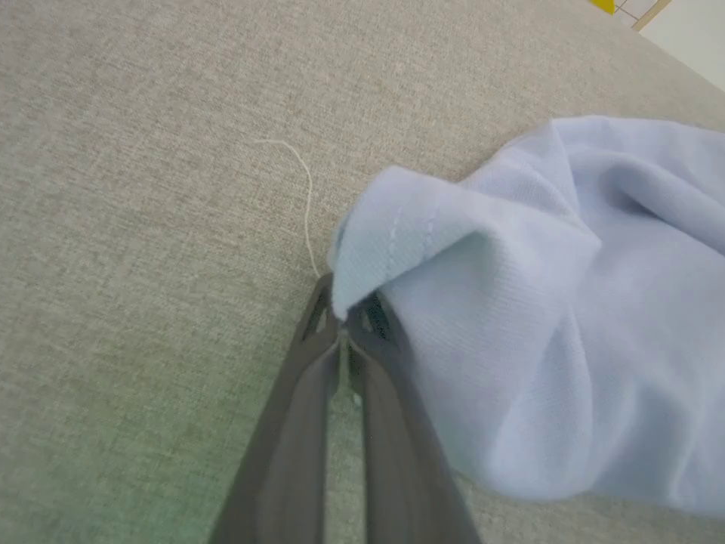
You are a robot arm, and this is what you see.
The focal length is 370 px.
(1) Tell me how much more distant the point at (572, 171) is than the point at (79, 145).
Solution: Looks like 2.1 in.
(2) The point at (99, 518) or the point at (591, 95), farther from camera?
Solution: Farther: the point at (591, 95)
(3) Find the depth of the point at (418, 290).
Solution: Somewhere near 3.4 in.
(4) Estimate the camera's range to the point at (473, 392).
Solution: I'd estimate 3.4 in.
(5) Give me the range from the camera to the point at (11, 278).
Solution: 3.5 in, roughly.
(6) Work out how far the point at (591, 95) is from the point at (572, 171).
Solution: They're about 3.4 in apart.
